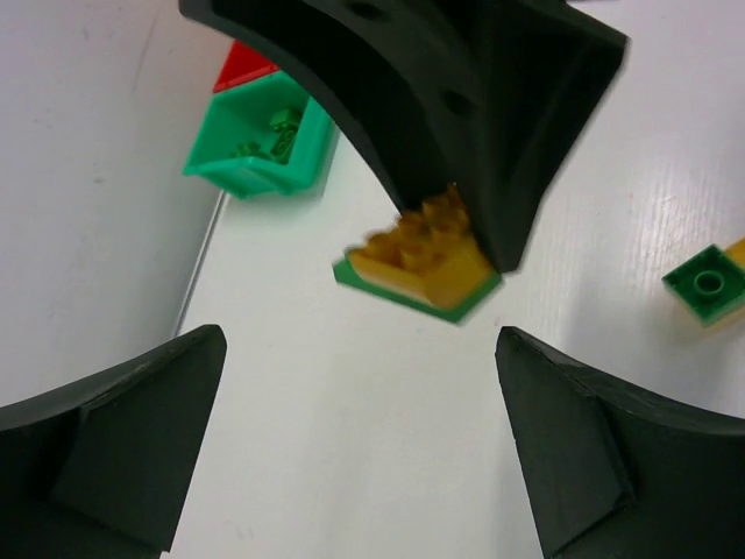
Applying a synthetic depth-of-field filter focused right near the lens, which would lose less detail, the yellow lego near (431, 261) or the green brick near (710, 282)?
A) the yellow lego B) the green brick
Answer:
A
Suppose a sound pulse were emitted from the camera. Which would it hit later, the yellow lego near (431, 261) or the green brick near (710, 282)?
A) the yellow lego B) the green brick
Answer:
B
